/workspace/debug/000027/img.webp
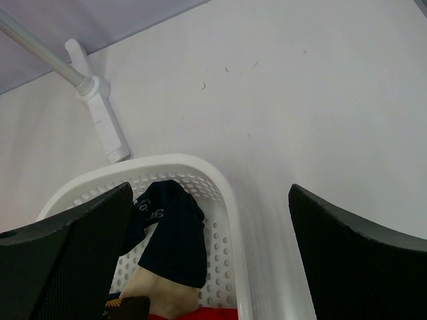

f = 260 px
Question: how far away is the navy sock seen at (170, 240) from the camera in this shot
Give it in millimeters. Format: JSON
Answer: {"result_mm": 253}

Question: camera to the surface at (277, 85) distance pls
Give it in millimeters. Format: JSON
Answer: {"result_mm": 353}

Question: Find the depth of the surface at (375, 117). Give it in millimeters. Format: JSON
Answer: {"result_mm": 288}

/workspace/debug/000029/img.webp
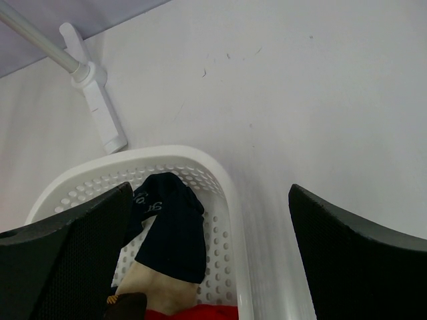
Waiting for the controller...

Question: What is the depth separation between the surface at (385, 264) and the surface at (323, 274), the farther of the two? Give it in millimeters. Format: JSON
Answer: {"result_mm": 38}

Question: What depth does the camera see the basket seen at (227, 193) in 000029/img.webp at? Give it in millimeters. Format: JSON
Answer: {"result_mm": 205}

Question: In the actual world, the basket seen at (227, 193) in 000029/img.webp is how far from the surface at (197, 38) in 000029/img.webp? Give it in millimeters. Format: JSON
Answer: {"result_mm": 309}

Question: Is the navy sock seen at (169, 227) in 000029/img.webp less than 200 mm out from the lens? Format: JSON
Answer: {"result": false}

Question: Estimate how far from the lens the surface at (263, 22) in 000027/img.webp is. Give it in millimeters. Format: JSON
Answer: {"result_mm": 413}

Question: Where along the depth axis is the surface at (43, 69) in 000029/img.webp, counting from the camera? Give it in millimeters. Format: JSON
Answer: {"result_mm": 555}

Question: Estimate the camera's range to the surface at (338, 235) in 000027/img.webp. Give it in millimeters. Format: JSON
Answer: {"result_mm": 92}

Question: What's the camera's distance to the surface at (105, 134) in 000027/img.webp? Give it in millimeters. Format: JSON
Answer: {"result_mm": 406}

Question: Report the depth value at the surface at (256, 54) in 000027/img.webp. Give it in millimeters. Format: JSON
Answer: {"result_mm": 390}

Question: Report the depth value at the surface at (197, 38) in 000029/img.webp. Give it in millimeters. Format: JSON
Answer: {"result_mm": 418}

